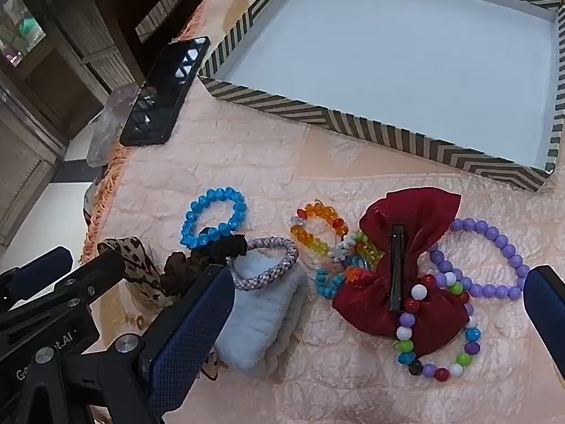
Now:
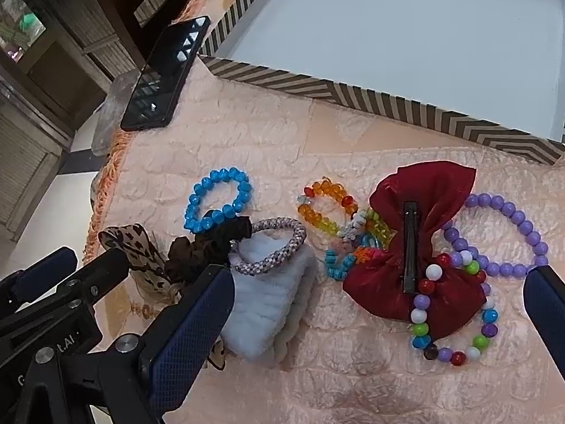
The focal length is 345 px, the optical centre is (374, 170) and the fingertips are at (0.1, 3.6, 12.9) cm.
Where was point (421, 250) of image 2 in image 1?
[408, 271]
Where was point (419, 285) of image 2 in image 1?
[404, 304]
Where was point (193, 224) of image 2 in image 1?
[189, 240]
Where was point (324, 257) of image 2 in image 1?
[315, 276]
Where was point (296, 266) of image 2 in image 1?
[288, 284]
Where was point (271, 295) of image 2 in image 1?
[264, 309]
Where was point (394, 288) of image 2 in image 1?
[381, 306]
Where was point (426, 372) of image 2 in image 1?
[411, 387]
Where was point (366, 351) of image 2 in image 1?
[353, 366]
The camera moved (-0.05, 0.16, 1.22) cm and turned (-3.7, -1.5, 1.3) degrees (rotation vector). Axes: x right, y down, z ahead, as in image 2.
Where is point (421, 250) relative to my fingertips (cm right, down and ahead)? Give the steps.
Same point in image 1: (408, 271)
Lens distortion: small
Without the rotation = (408, 271) rotated by (3.7, 1.5, -1.3) degrees = (419, 247)
Shift in y = 247 - 250 = -3 px, too small to triangulate
Depth: about 19.3 cm
Right of the camera = (x - centre x) * depth / focal length = (421 - 374) * 19.3 / 345 = 2.6 cm
Down from the camera = (y - centre y) * depth / focal length = (250 - 170) * 19.3 / 345 = 4.5 cm
From the fingertips = (right, down, depth) - fingertips = (2.6, 4.5, 19.3) - (0.1, 3.6, 12.9) = (2.5, 0.9, 6.4) cm
Is that point where the fingertips would close? no
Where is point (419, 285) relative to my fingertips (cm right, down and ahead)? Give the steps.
Same point in image 1: (404, 304)
Lens distortion: small
Without the rotation = (404, 304) rotated by (3.7, 1.5, -1.3) degrees = (415, 278)
Shift in y = 278 - 285 = -7 px, too small to triangulate
Depth: about 18.7 cm
Right of the camera: about 2.5 cm
Down from the camera: about 6.5 cm
From the fingertips = (right, down, depth) - fingertips = (2.5, 6.5, 18.7) - (0.1, 3.6, 12.9) = (2.4, 2.9, 5.8) cm
Is that point where the fingertips would close? no
